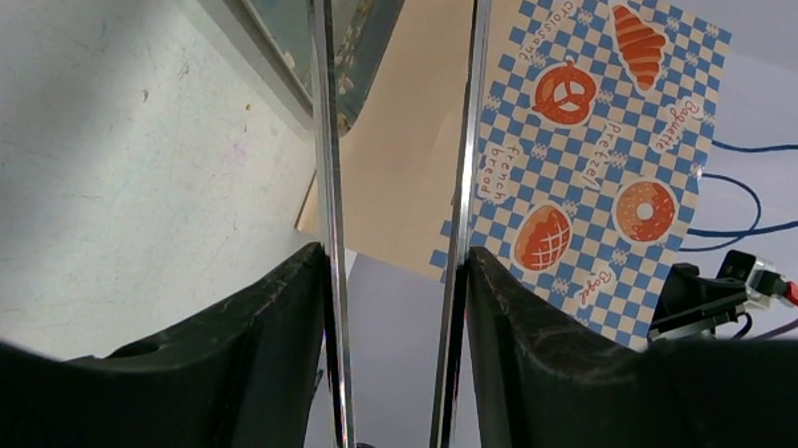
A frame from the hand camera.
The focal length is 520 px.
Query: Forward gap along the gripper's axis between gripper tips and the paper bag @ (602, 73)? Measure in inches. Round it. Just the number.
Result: 10
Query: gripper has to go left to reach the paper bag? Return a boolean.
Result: False
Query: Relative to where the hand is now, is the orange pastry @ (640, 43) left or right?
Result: right
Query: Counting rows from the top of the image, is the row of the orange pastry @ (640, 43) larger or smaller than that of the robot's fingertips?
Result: Smaller
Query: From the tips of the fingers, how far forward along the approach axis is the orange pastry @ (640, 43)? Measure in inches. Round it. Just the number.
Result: 11
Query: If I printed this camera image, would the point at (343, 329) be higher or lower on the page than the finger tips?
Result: Lower
